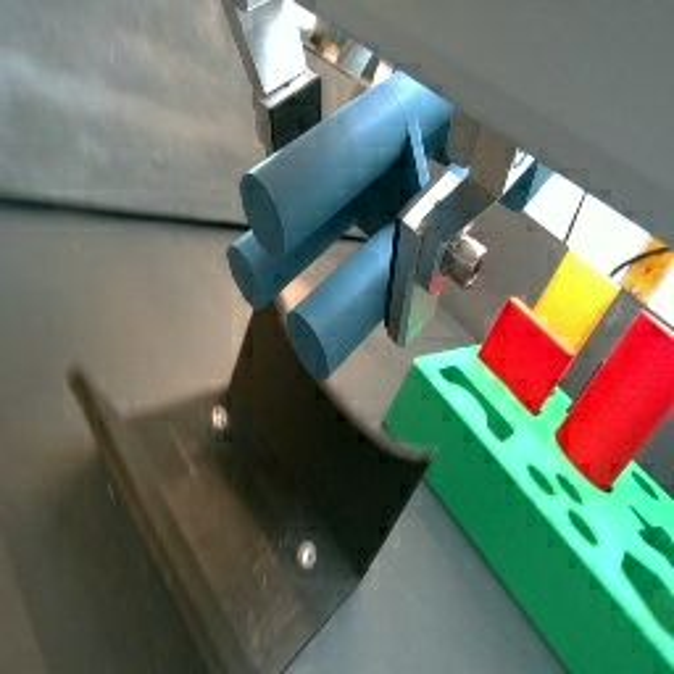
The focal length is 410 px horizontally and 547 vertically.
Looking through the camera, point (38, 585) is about 5.9 in away.
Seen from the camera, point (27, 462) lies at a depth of 7.0 in.
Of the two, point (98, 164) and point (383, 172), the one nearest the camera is point (383, 172).
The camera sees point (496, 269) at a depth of 22.6 in.
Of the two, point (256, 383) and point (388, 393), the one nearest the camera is point (256, 383).
